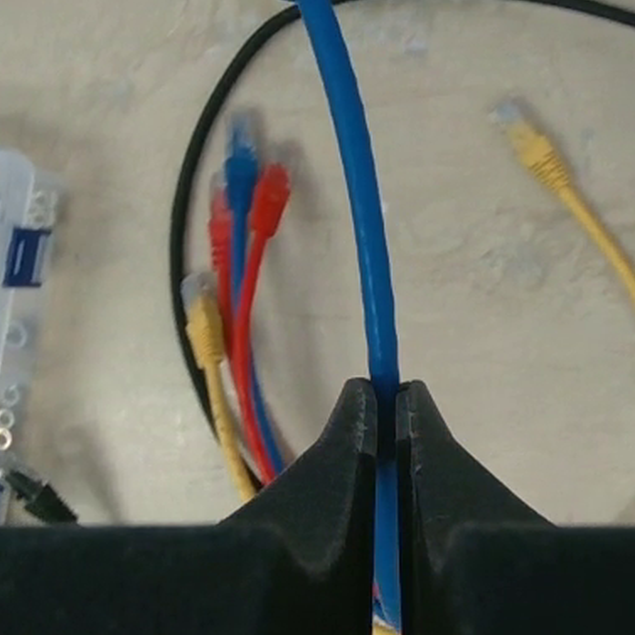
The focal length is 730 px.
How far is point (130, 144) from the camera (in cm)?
33.4
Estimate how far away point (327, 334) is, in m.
0.325
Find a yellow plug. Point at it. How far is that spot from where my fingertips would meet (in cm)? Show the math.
Where the fingertips would meet: at (386, 446), depth ≈ 14.8 cm
Yellow plug: at (533, 147), depth ≈ 30.0 cm
Ahead = object depth - fingertip depth = 30.0 - 14.8 = 15.2 cm
Right of the fingertips ≈ 5.8 cm
Down from the fingertips ≈ -9.6 cm
Distance = sqrt(ahead^2 + right^2 + down^2) = sqrt(15.2^2 + 5.8^2 + (-9.6)^2) = 18.9 cm
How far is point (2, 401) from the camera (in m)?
0.330
